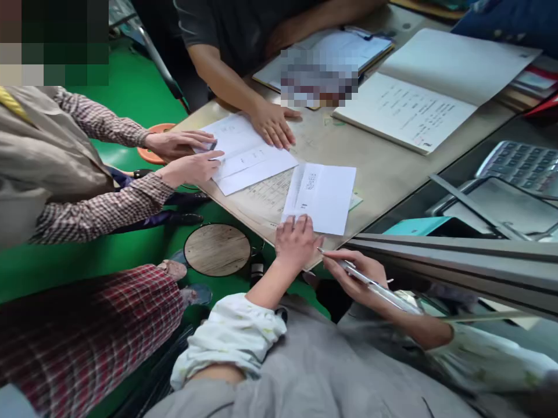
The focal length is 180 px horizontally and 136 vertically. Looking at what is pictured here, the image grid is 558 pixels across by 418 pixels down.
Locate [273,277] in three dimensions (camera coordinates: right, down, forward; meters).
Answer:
(-0.012, 0.167, 0.341)

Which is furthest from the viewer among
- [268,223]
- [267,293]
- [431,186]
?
[431,186]

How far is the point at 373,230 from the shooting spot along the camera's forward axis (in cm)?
46.2

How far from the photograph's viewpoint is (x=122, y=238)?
1.095 meters

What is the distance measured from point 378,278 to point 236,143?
0.466 m

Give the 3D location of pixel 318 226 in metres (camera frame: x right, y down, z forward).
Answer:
(0.085, 0.053, 0.437)

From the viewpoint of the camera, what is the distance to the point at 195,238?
707 mm

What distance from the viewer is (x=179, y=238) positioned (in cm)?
108.6

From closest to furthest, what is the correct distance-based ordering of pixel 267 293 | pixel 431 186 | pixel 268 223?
1. pixel 267 293
2. pixel 268 223
3. pixel 431 186

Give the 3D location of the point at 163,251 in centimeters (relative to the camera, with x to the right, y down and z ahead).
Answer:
(-77.5, 37.9, 111.8)

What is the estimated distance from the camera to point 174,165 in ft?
1.183

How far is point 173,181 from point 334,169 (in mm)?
371

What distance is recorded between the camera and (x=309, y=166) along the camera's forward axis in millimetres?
466

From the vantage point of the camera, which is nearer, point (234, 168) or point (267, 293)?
point (267, 293)

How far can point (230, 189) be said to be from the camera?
44.6 cm

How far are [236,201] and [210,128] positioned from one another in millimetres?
278

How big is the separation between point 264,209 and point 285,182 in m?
0.103

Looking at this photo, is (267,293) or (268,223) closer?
(267,293)

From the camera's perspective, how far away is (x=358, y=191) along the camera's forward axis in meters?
0.474

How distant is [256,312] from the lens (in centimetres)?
29.8

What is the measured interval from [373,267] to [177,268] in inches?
42.36

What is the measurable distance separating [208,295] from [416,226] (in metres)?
1.129
